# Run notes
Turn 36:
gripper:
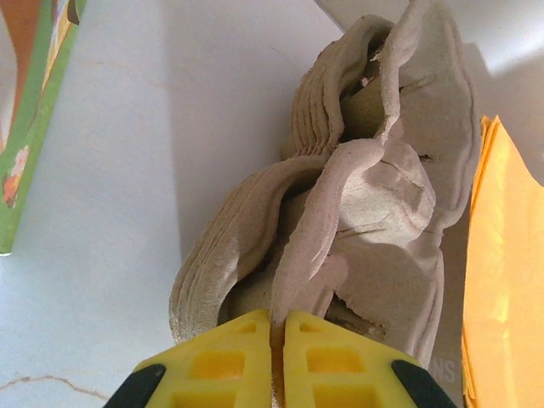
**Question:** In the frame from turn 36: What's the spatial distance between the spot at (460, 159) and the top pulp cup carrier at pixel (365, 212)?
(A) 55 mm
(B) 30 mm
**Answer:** A

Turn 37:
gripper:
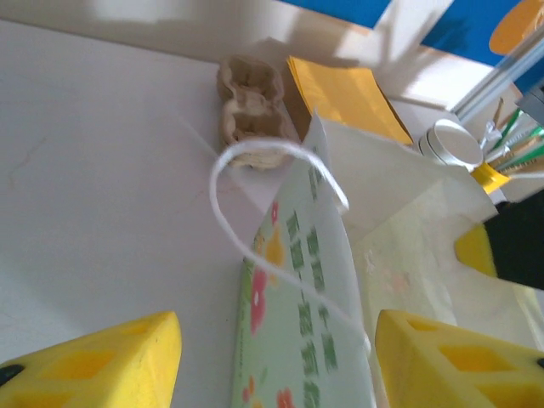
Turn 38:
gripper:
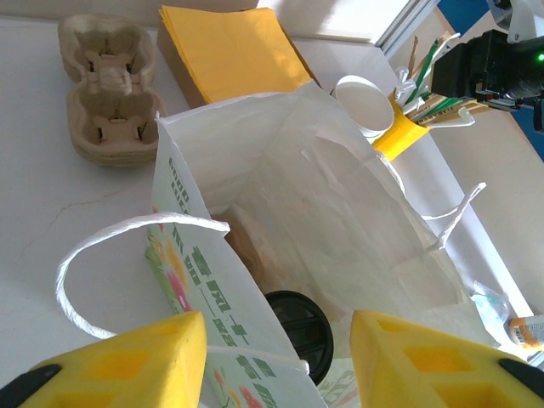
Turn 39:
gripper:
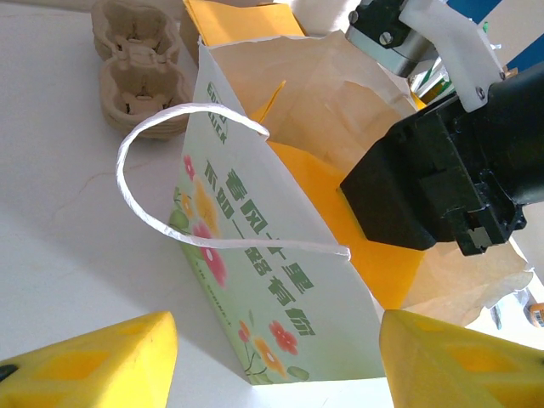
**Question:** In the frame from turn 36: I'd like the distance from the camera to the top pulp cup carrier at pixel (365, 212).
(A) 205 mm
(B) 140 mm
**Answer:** B

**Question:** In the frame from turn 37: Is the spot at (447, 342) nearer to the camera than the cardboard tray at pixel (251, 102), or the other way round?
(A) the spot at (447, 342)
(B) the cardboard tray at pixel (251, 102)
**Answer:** A

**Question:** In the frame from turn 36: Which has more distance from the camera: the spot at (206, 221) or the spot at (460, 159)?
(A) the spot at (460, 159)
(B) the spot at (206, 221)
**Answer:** B

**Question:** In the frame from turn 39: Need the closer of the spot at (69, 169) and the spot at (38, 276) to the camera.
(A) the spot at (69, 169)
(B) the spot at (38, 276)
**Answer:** B

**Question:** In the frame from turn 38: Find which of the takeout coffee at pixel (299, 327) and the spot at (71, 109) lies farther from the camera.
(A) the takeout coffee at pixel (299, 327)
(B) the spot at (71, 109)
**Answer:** B

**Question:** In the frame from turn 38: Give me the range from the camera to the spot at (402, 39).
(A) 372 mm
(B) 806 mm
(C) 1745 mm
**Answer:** B

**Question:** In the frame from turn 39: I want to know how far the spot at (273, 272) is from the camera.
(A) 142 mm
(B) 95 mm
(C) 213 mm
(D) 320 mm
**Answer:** C

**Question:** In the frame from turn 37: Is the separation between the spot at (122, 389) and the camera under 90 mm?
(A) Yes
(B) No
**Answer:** A

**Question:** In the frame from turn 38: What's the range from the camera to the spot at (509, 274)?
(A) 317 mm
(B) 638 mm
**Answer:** B

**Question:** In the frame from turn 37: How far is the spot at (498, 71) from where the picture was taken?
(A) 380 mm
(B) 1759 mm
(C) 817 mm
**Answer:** C

